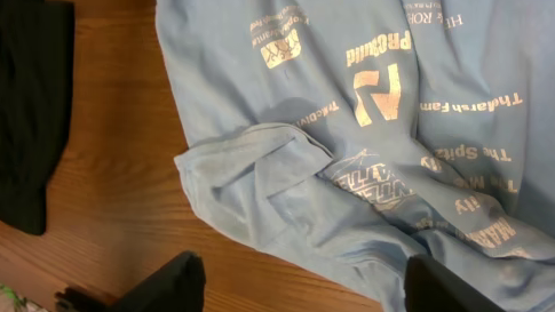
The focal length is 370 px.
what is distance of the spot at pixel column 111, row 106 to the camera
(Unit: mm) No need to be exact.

439 mm

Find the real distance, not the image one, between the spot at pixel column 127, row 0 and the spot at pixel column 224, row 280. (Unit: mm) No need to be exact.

309 mm

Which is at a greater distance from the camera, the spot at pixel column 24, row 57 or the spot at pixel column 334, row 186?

the spot at pixel column 24, row 57

